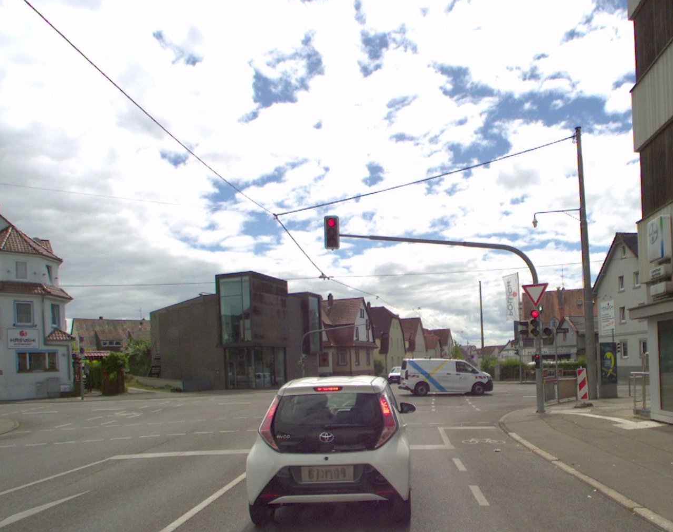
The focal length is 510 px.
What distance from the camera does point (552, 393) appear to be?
61.7 feet

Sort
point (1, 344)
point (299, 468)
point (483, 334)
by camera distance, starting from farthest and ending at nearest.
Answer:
1. point (483, 334)
2. point (1, 344)
3. point (299, 468)

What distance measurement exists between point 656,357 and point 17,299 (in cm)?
4014

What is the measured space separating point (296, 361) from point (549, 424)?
131 feet

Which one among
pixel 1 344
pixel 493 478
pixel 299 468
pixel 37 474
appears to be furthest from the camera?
pixel 1 344

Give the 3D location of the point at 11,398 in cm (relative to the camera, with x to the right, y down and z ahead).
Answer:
(-2185, 918, 3673)

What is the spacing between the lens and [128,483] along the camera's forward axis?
24.2ft

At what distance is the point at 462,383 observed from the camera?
84.9ft

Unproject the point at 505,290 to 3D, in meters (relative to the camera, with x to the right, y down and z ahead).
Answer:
(18.30, 2.52, 53.46)

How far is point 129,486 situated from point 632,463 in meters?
7.21

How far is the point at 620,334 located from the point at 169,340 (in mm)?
42015

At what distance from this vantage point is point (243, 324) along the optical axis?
43610 mm

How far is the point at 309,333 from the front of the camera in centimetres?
4801

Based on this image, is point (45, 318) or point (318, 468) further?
point (45, 318)

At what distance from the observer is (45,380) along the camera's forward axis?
37.9m

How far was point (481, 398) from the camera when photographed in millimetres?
23637

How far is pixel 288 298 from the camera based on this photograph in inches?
1982

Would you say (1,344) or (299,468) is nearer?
(299,468)

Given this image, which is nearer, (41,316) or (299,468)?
(299,468)

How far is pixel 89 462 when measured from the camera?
9.71 metres

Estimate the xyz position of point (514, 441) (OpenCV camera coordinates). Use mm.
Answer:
(3666, 3508, 9702)

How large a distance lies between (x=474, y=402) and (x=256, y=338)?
25483mm

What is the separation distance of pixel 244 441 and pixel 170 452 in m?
1.68
